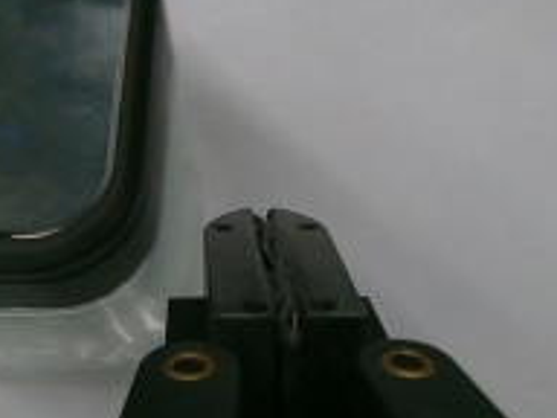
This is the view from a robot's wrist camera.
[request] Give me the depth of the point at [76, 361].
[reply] 0.163m, roughly.
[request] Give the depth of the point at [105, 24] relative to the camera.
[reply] I'd say 0.109m.
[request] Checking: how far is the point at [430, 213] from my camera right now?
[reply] Depth: 0.192m.
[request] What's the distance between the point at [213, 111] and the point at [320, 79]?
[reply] Roughly 0.037m in a straight line.
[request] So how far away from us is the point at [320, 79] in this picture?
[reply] Looks like 0.213m.
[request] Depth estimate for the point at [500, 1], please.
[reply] I'd say 0.229m.
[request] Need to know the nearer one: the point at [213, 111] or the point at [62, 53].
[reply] The point at [62, 53] is nearer the lens.
